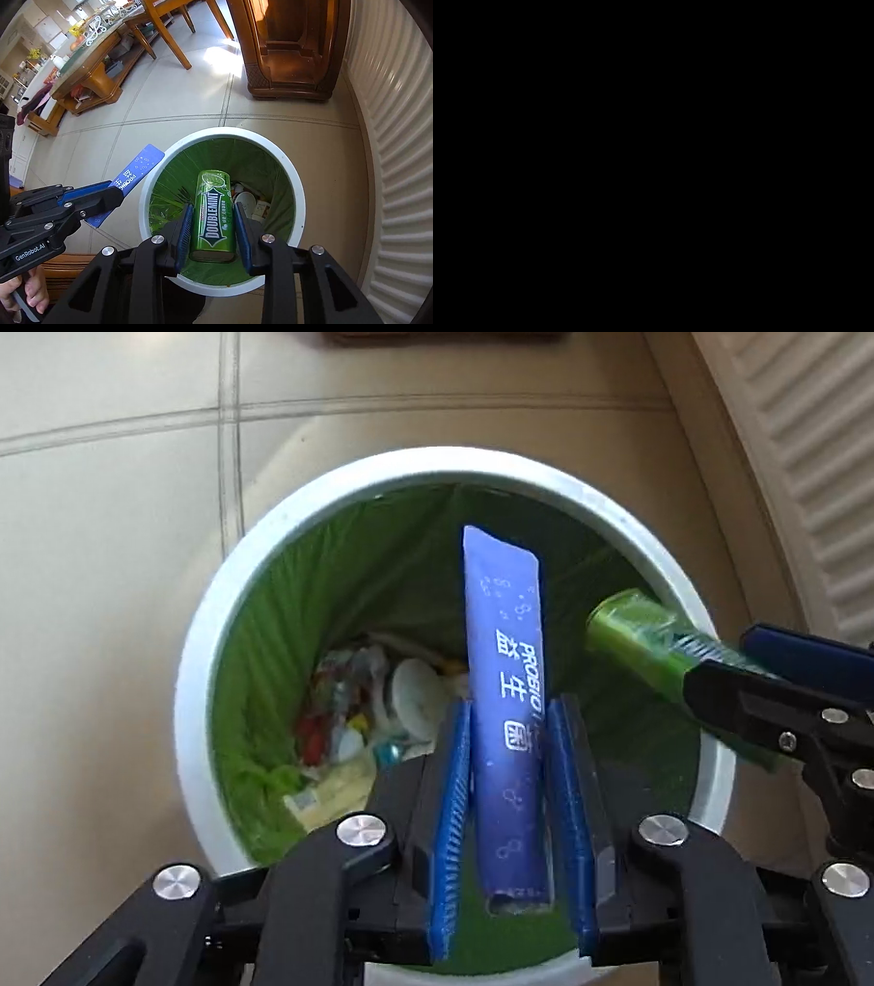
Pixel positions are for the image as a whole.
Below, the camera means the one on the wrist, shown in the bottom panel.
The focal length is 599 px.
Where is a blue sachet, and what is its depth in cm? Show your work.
Pixel: (507, 693)
Opposite edges: (470, 720), (544, 717)
Span in the image = sqrt((544 - 470)^2 + (720 - 717)^2) = 74 px
Real span: about 1.5 cm
Distance = focal length * real span / span in the image = 599 * 1.5 / 74 = 12.1 cm
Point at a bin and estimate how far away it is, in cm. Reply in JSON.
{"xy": [209, 627], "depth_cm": 20.8}
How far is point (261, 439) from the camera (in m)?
0.525
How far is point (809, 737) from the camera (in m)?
0.123
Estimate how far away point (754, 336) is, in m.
0.521
